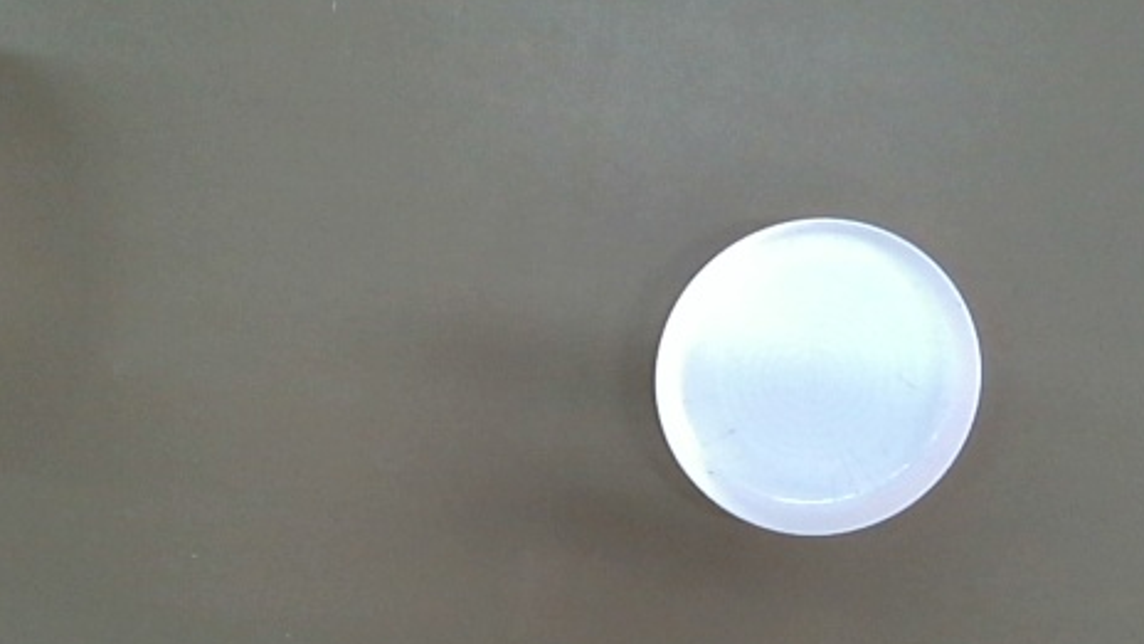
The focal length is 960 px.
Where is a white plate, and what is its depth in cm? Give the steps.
Pixel: (819, 361)
Opposite edges: (657, 376), (980, 376)
Size in the image = 980 - 657 = 323 px
Physical size ~ 18.5 cm
Depth = focal length * physical size / size in the image = 960 * 18.5 / 323 = 55.0 cm
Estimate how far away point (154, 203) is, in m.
0.57
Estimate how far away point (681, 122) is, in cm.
53.7
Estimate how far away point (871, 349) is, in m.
0.55
